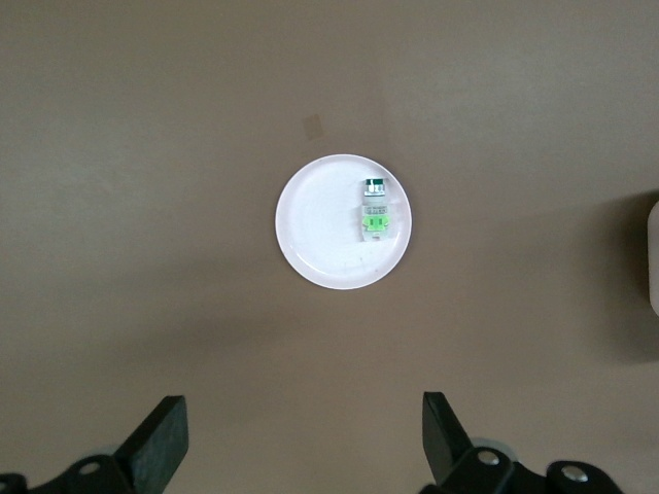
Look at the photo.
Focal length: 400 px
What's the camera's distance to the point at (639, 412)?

About 61.5 centimeters.

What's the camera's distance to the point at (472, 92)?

About 52.8 centimeters.

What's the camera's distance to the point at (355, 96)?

About 52.9 centimeters.

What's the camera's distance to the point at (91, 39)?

About 51.6 centimeters.

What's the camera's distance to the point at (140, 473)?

About 11.4 centimeters.

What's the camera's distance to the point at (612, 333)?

About 59.1 centimeters.

